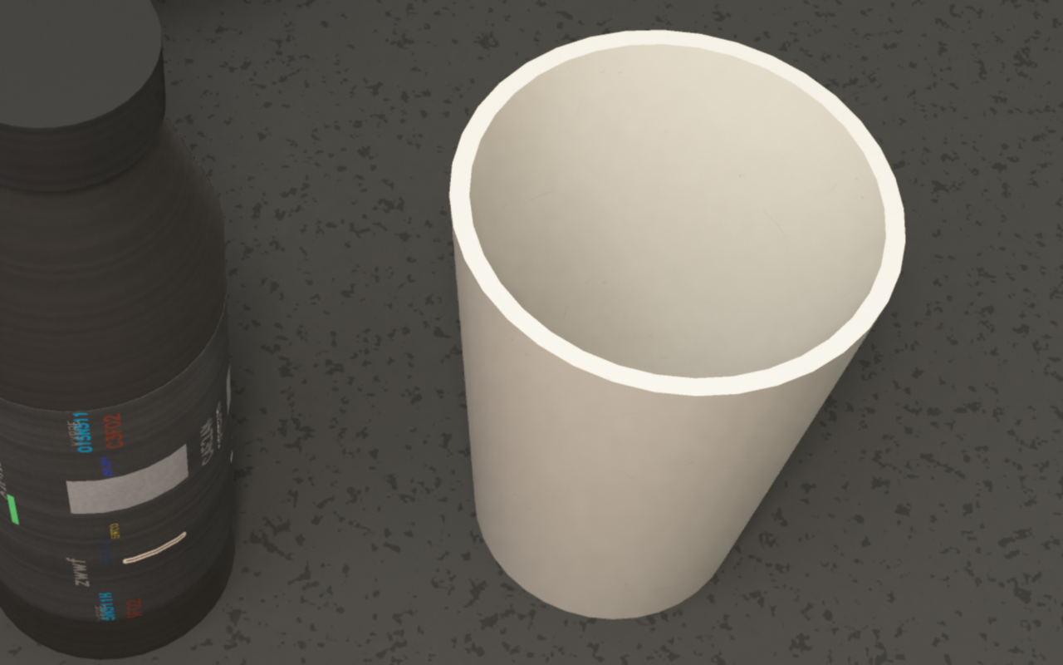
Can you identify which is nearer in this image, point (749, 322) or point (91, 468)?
point (91, 468)

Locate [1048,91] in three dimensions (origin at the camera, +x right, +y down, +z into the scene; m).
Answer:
(0.114, -0.053, 0.483)

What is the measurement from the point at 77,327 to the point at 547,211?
100mm

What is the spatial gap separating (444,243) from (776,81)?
0.354 feet

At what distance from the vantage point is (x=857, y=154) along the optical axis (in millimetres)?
349

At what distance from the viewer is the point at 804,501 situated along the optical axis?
0.418 metres

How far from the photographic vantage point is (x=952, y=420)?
43.2 cm

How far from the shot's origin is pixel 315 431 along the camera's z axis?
1.366 feet

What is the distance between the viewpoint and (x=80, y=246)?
0.297m

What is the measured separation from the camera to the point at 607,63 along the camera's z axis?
357mm

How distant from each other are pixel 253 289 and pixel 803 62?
13.5cm

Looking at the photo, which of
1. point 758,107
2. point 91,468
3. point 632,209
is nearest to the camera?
point 91,468

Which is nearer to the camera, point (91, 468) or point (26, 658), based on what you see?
point (91, 468)

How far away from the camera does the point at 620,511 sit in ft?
1.169

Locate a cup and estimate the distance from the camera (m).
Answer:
(662, 271), 0.396 m

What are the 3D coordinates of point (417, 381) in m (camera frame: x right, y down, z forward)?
(-0.022, 0.009, 0.425)

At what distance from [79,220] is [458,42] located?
0.193 metres

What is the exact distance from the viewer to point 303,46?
1.543 feet
